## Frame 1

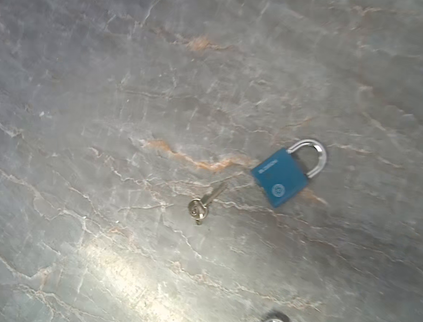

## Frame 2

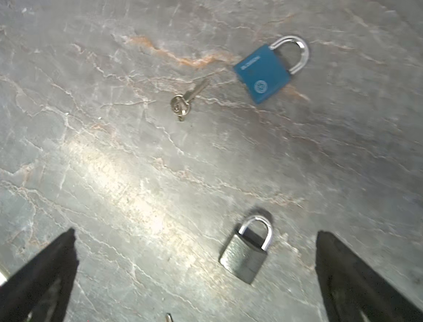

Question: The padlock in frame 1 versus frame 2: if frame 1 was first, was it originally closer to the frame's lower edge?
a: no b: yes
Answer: b: yes

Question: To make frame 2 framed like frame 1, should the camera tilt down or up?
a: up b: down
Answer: a: up

